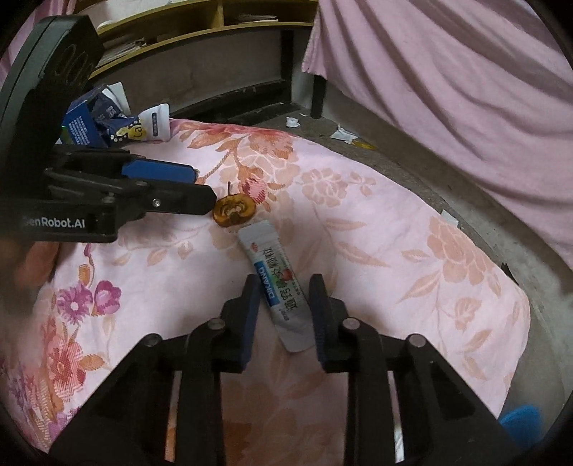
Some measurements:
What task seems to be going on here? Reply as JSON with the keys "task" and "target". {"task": "reaching to pick up an object", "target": "narrow white printed item"}
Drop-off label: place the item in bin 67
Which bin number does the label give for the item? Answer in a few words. Bin 67
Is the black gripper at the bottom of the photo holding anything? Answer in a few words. Not clearly; its fingers look open
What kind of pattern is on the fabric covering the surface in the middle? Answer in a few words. Flowers and leaves
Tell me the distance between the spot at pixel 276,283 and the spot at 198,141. 5.9 inches.
